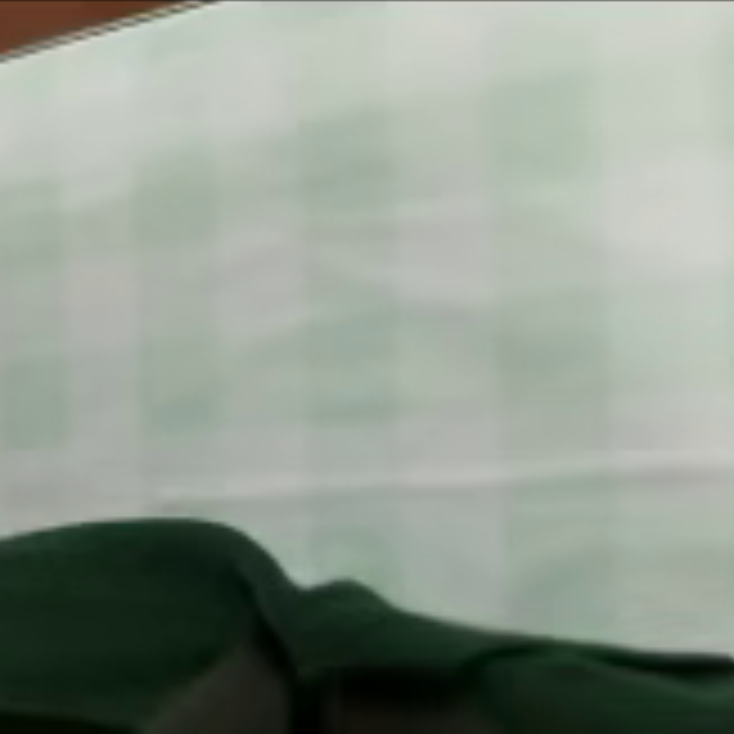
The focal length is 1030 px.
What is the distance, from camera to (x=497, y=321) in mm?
386

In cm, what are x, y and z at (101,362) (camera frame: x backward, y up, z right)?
(-44.9, 0.2, -11.7)

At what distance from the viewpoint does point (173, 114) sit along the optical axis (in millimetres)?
442

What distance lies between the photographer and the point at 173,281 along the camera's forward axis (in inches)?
17.23

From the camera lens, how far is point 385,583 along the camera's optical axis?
1.296 feet

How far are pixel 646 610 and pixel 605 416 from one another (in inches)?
2.70

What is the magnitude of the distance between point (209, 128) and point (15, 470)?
0.177 m

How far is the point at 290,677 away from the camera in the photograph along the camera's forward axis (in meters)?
0.157

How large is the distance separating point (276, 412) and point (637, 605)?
0.511 feet

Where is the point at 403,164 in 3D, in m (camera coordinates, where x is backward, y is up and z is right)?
(-0.403, 0.077, 0.014)

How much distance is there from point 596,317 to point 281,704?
25.4 cm

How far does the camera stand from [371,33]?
41.0 centimetres

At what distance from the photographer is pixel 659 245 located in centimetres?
36.7

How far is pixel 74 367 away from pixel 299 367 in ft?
0.365

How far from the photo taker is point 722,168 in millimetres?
360

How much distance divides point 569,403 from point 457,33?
0.474 feet

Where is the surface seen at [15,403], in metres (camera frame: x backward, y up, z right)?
(-0.466, -0.016, -0.161)

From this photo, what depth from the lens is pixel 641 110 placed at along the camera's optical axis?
0.370 m
